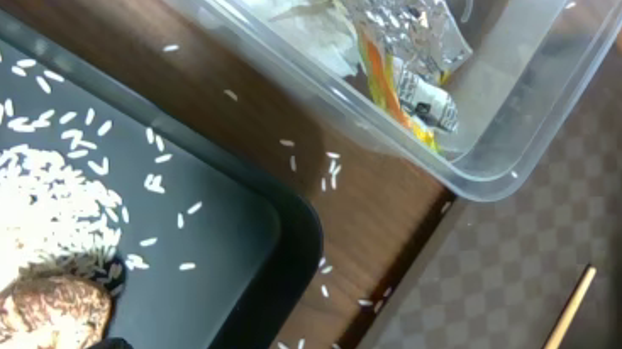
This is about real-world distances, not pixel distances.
**Question:** How far is it from the spot at x=311, y=27 over to the spot at x=390, y=155?
**Answer:** 7.5 centimeters

**Question:** What is the distance between the camera and the spot at x=104, y=134?
**Answer:** 24.0 centimeters

**Question:** How far away does the spot at x=361, y=112 sit from the point where this was shot?
**Answer:** 16.5 centimeters

**Question:** Give me the range from the camera to the spot at x=304, y=31.
**Answer:** 22.9 centimeters

